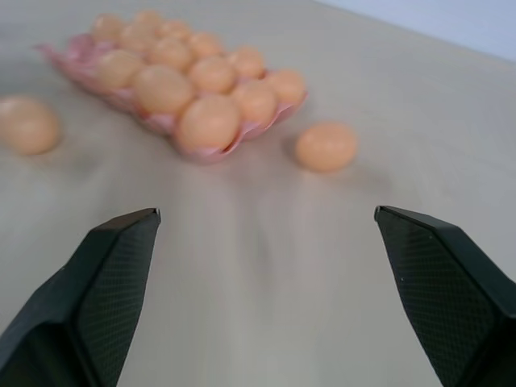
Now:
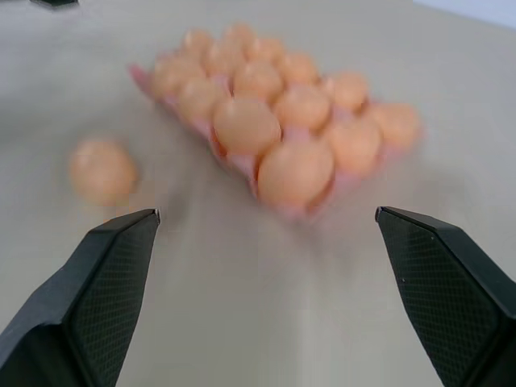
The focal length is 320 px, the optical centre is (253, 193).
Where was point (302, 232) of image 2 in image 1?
[215, 171]
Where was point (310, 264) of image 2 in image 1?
[223, 193]
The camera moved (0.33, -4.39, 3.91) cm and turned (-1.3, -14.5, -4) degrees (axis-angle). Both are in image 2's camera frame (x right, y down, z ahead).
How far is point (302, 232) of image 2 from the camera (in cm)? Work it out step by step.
Match in image 1: (215, 171)
Lens distortion: small
With the camera's turn undone = (215, 171) rotated by (1.3, 14.5, 4) degrees = (298, 164)
Disparity in y = 164 - 232 = -68 px
Pixels from centre = 164 - 193 = -29 px
Depth = (focal length * move down - pixels from centre * move ahead) / disparity = (320 * (-4.39) - (-29) * 3.91) / (-68) = (-1404.8 - (-113.39)) / (-68) = -1291.41 / (-68) = 19.0 cm
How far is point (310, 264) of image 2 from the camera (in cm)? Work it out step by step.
Match in image 1: (223, 193)
Lens distortion: small
With the camera's turn undone = (223, 193) rotated by (1.3, 14.5, 4) degrees = (305, 186)
Disparity in y = 186 - 264 = -78 px
Pixels from centre = 186 - 193 = -7 px
Depth = (focal length * move down - pixels from centre * move ahead) / disparity = (320 * (-4.39) - (-7) * 3.91) / (-78) = (-1404.8 - (-27.37)) / (-78) = -1377.43 / (-78) = 17.7 cm
